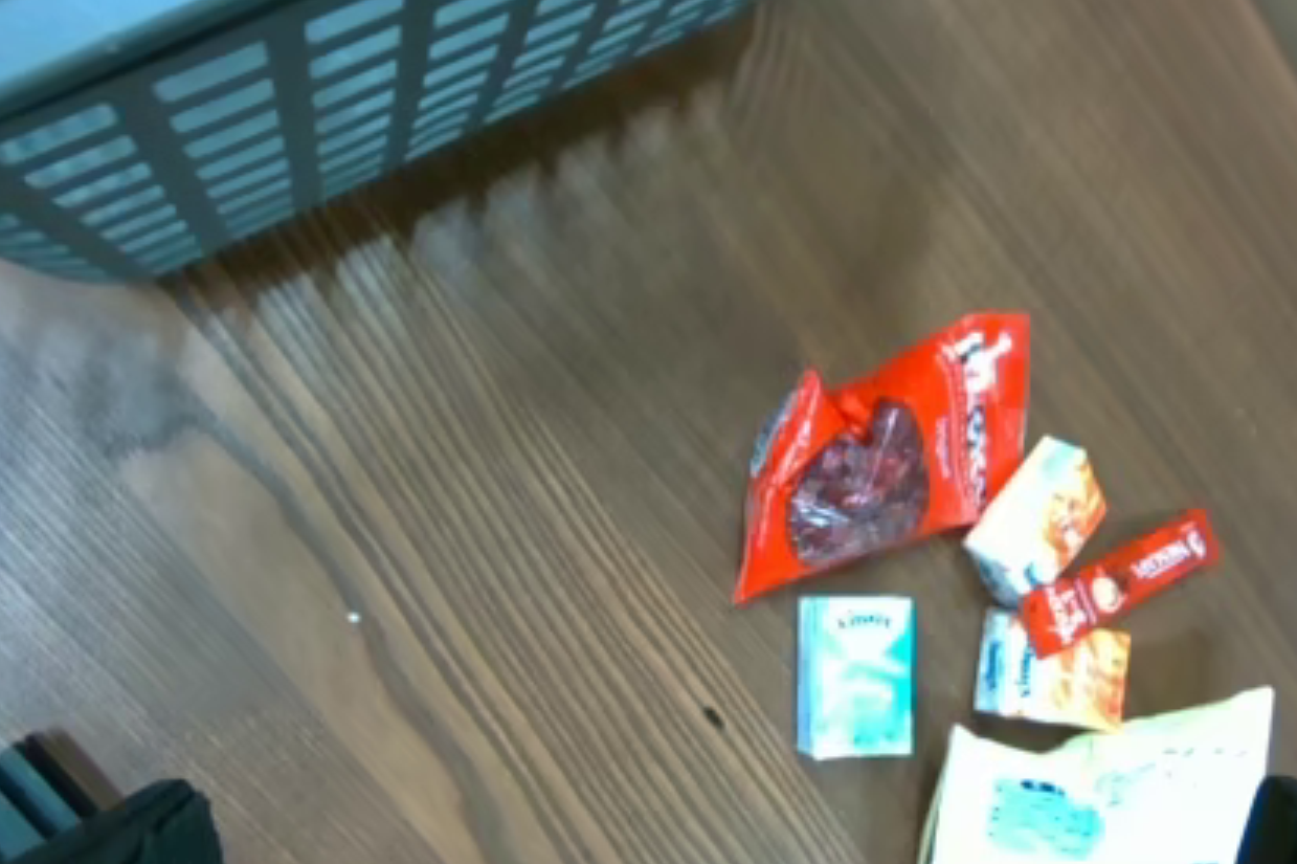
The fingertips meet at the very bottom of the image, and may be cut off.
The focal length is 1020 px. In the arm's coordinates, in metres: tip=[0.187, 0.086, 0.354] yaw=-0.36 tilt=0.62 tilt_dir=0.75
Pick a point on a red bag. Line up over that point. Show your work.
Red bag: at (887, 460)
Spot straight below the gripper: (469, 619)
Error right in the picture ≈ 0.176 m
Error up in the picture ≈ 0.074 m
Picture right, in the arm's axes = (cos(yaw), sin(yaw)) = (cos(-0.36), sin(-0.36)) = (0.936, -0.352)
Picture up, in the arm's axes = (-sin(yaw), cos(yaw)) = (0.352, 0.936)
Move = error right · picture right + error up · picture up = 0.176 · (0.936, -0.352) + 0.074 · (0.352, 0.936) = (0.191, 0.007) m
Goal = tip + move = (0.187, 0.086) + (0.191, 0.007) = (0.378, 0.093) m
Distance to move = √(0.191² + 0.007²) = 0.191 m
Lined up before the move (within 0.02 m)? 0.191 ≥ 0.02, so no
